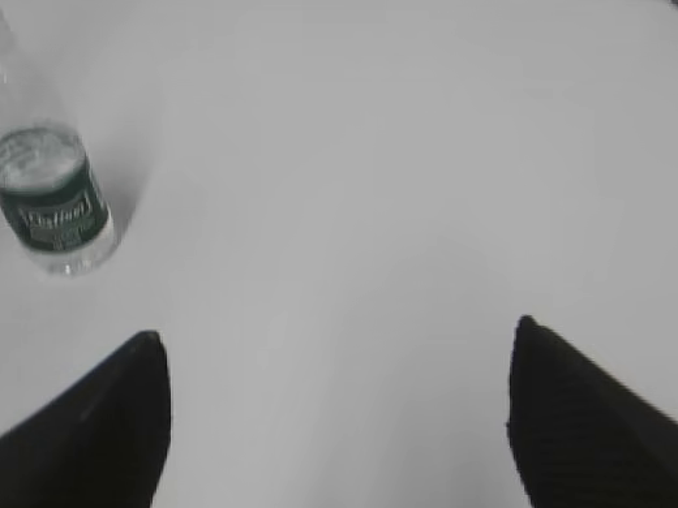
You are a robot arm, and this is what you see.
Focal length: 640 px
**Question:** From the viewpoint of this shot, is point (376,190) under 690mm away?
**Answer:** Yes.

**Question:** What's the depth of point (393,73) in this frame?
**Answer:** 589mm.

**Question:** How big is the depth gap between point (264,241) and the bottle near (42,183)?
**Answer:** 79mm.

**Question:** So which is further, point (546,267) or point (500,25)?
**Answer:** Point (500,25).

